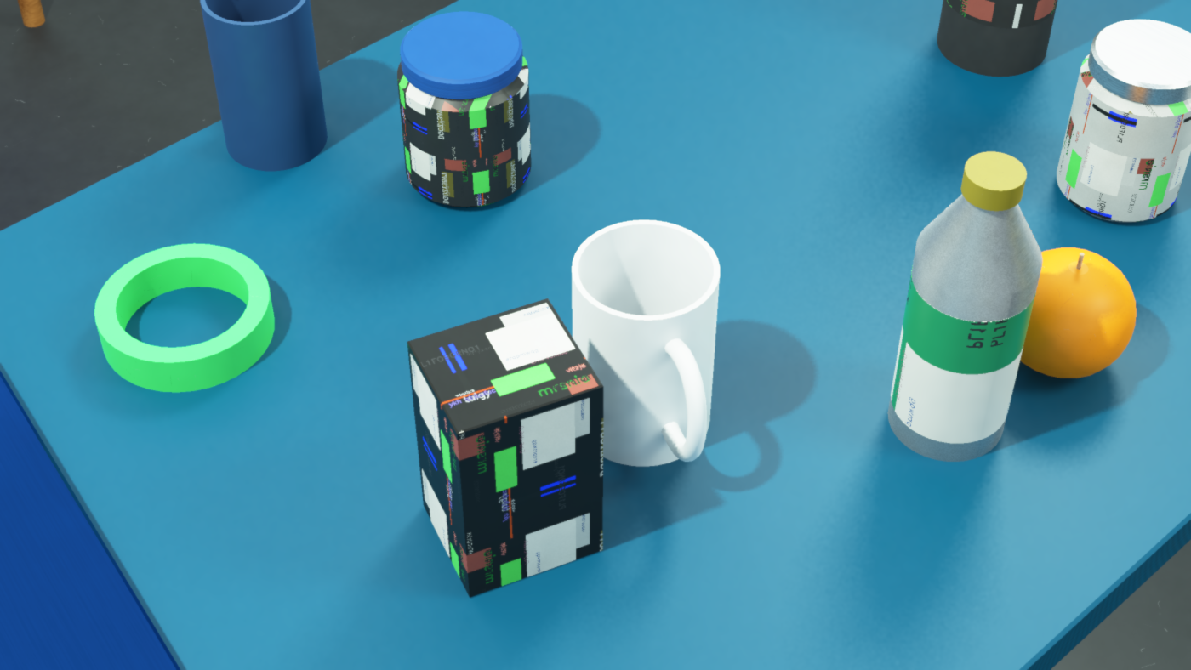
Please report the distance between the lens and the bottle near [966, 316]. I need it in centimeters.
approx. 91 cm

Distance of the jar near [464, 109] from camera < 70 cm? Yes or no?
no

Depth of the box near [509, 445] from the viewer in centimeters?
approx. 86 cm

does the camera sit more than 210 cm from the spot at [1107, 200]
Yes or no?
no

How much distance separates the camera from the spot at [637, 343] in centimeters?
approx. 92 cm

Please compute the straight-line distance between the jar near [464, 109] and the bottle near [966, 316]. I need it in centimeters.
approx. 34 cm

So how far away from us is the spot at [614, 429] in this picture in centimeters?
approx. 97 cm

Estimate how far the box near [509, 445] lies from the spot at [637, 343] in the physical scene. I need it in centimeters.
approx. 10 cm

